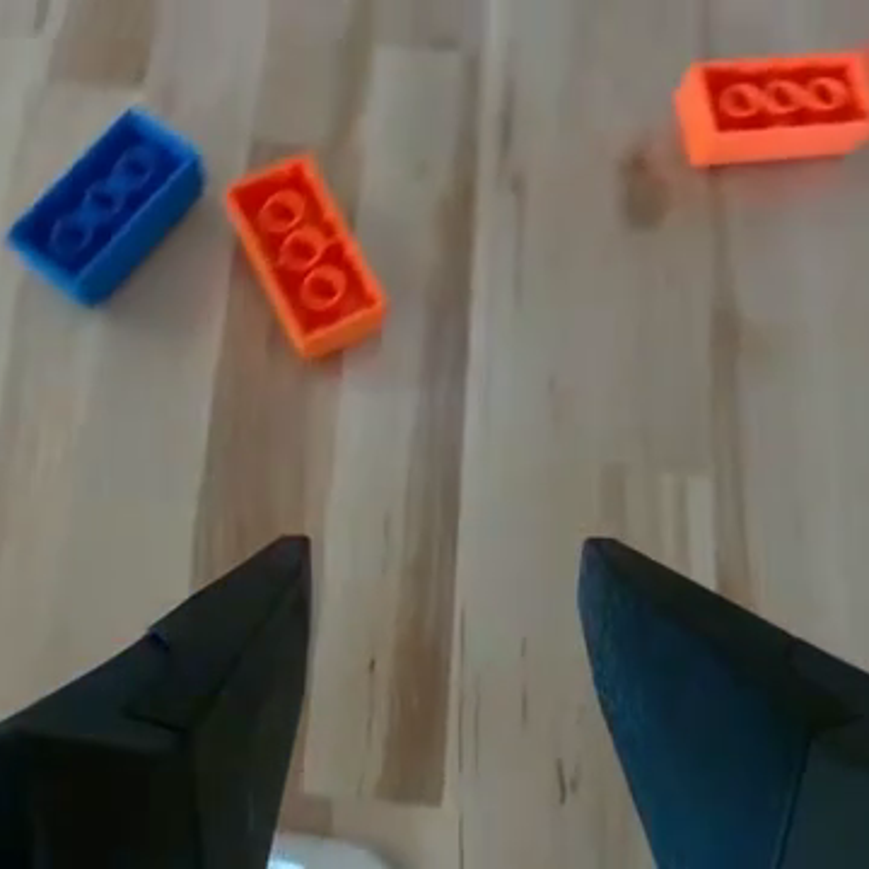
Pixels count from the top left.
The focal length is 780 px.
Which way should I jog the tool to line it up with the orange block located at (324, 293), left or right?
left
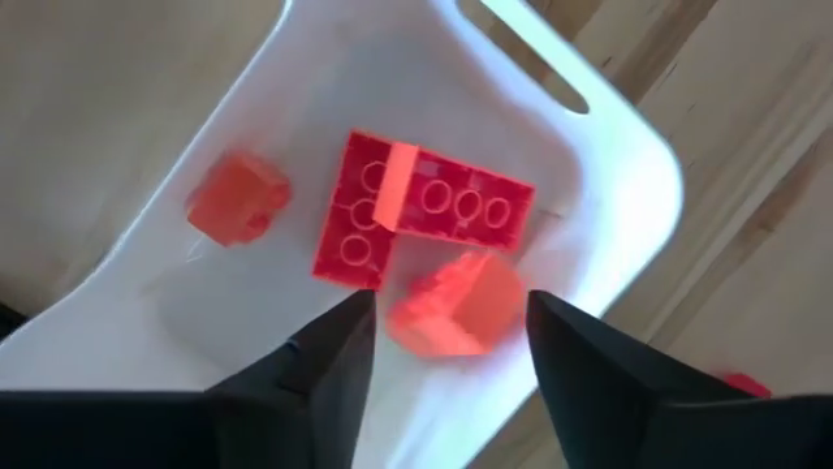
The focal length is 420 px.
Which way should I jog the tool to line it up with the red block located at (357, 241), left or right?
left
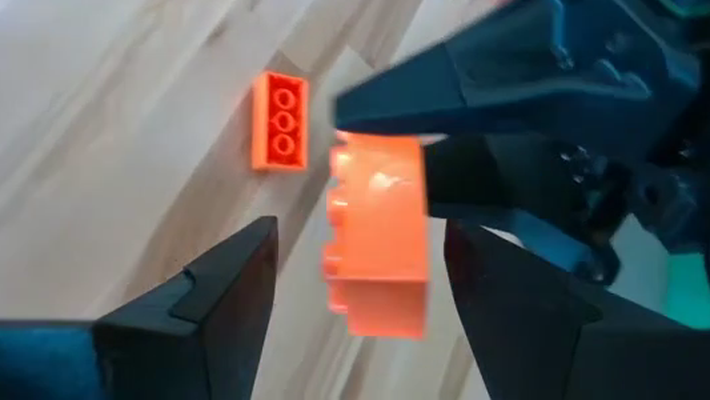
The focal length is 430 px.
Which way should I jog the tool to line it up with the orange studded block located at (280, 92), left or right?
left
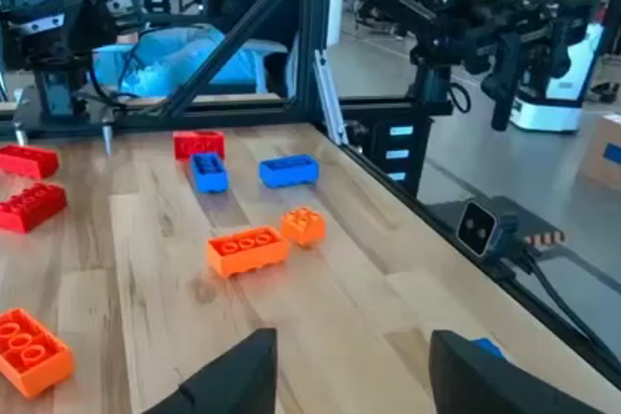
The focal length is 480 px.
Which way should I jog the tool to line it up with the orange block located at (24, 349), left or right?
left
